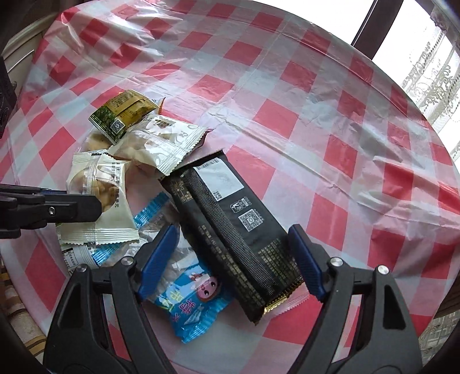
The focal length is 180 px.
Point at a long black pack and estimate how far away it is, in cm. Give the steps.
Location: (230, 219)
Edges: (199, 259), (265, 206)
Span in the image = √((265 - 199)² + (259 - 206)²) = 85 px
True span ≈ 5.9 cm
Depth = focal length · true span / span in the image = 180 · 5.9 / 85 = 12.5 cm
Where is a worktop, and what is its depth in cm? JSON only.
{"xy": [287, 86], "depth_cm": 25.8}
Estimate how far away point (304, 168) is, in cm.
20.8
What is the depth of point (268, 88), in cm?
25.6
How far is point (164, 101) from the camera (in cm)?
21.9
